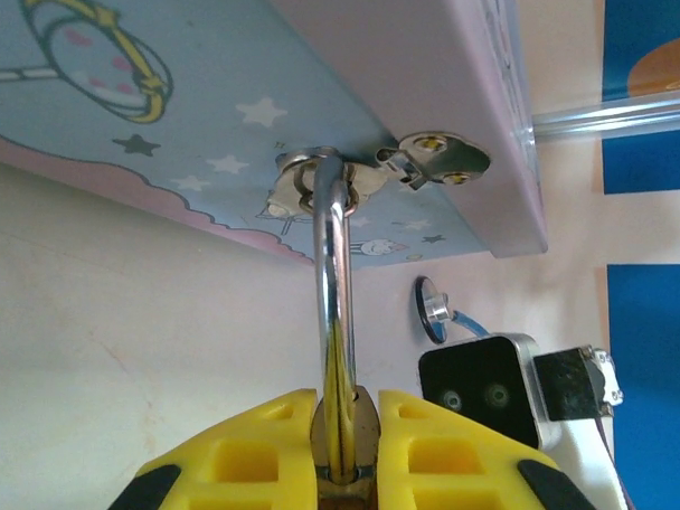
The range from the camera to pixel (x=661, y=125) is 650 mm.
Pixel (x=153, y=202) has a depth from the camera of 90 mm.
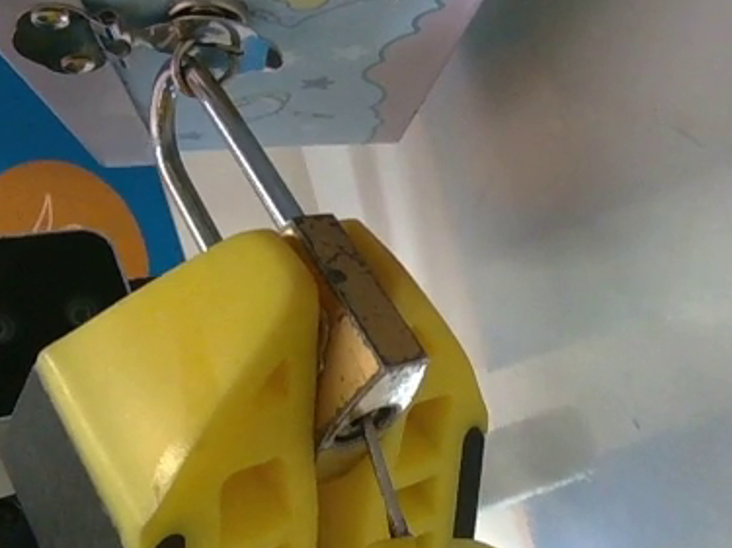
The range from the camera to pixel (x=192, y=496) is 86 mm.
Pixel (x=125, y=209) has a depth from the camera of 714 mm.
